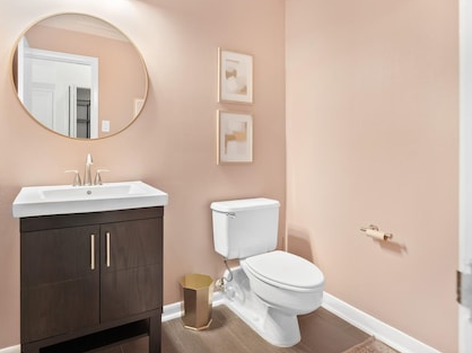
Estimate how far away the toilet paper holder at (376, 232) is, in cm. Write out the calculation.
Edge pixels: (362, 227), (390, 240)
Actual span ≈ 18.5 cm
Span in pixels = √((390 - 362)² + (240 - 227)²) = 31 px
Focal length ≈ 300 px
Depth = focal length · actual span / span in pixels = 300 · 18.5 / 31 = 179.0 cm
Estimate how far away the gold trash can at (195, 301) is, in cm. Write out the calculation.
Edge pixels: (198, 273), (194, 329)
Actual span ≈ 36.3 cm
Span in pixels = √((198 - 194)² + (329 - 273)²) = 56 px
Depth = focal length · actual span / span in pixels = 300 · 36.3 / 56 = 194.5 cm
